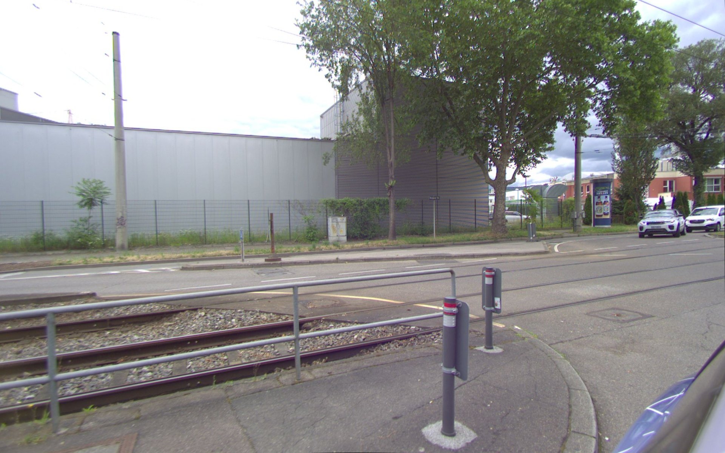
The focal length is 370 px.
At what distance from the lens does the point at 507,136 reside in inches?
1030

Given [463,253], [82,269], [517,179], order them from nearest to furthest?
[463,253]
[82,269]
[517,179]

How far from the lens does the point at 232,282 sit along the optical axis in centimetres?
926

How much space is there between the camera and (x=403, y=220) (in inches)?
1062

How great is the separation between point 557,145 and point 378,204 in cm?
1475

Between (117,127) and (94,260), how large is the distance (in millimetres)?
7179

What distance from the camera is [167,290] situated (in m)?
8.47

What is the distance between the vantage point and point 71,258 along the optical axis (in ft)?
54.1

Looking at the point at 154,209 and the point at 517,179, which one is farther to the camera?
the point at 517,179

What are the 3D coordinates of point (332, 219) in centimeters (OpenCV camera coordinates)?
(-164, -15, 2409)

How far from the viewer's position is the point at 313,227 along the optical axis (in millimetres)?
24380

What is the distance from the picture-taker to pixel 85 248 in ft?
63.7

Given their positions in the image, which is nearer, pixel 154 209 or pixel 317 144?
pixel 154 209

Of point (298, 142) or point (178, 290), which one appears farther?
point (298, 142)

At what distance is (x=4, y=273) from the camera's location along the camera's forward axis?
14.5m

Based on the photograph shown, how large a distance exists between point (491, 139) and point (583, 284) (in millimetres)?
23671

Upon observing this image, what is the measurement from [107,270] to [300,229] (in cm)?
1479

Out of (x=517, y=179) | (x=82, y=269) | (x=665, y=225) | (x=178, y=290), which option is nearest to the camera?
(x=178, y=290)

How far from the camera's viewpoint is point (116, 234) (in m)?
19.4

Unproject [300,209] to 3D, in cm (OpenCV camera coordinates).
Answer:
(-418, -91, 2737)

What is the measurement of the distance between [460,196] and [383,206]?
9674 millimetres

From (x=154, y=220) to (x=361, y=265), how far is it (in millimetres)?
17419

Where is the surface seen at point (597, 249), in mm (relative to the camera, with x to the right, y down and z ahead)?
(9345, 1027, 14603)
